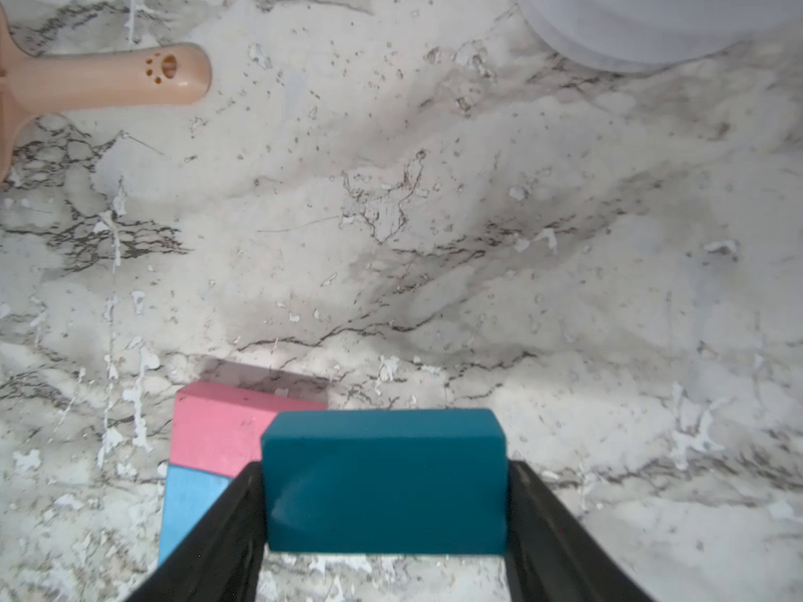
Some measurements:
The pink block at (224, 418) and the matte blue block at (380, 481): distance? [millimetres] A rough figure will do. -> 85
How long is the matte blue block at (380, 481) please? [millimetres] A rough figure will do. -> 57
